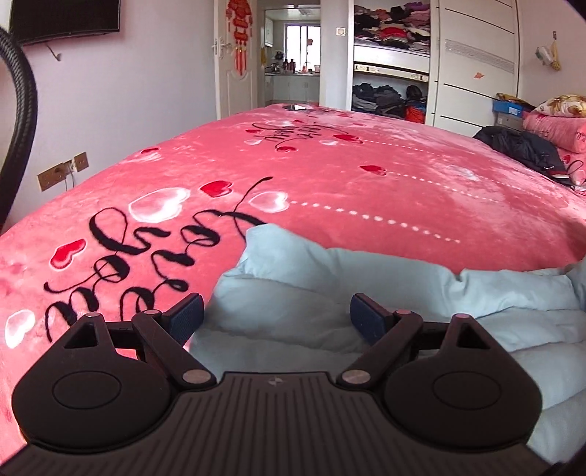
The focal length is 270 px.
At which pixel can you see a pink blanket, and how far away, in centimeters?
[366, 175], 44.1 centimeters

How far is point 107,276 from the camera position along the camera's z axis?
0.733 feet

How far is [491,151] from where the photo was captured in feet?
2.877

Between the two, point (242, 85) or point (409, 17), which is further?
point (242, 85)

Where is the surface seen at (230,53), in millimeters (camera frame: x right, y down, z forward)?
(-434, -1581, 2046)

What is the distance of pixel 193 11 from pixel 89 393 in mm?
2343

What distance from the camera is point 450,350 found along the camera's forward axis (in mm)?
62

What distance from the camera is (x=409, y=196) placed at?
38.4 cm

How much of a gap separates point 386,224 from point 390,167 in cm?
22.6

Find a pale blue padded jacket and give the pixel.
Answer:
[329,278]

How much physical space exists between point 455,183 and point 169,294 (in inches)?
20.45

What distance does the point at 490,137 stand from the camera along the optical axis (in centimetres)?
100.5

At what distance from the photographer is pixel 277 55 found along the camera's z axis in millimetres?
5291

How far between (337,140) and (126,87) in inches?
53.33

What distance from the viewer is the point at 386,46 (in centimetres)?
176.7

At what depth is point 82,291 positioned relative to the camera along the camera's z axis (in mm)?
202

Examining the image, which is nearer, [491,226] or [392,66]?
[491,226]

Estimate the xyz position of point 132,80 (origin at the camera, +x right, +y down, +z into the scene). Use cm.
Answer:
(-87.5, -89.9, 127.7)

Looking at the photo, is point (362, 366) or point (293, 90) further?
point (293, 90)
